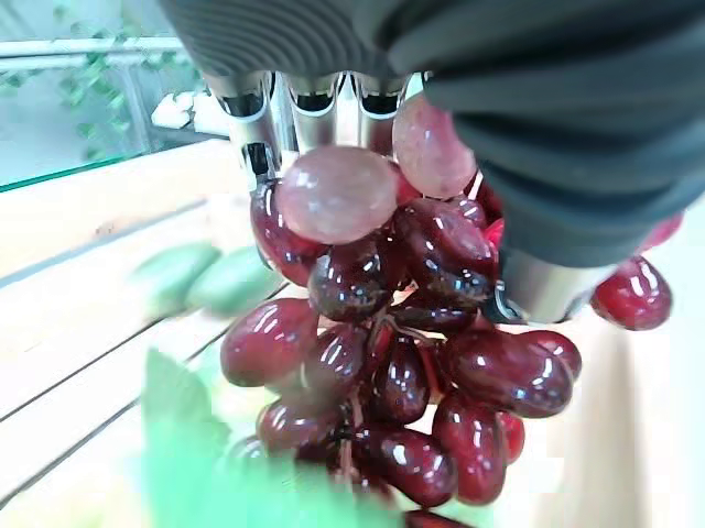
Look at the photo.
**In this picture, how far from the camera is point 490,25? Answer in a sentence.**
In camera coordinates, point 490,25 has a depth of 44 mm.

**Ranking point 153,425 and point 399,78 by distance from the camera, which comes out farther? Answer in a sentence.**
Checking point 153,425 against point 399,78, the farther from the camera turns out to be point 153,425.

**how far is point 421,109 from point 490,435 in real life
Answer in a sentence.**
Point 421,109 lies at a distance from point 490,435 of about 94 mm.

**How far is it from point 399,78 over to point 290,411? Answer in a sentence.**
Point 290,411 lies at a distance from point 399,78 of about 102 mm.

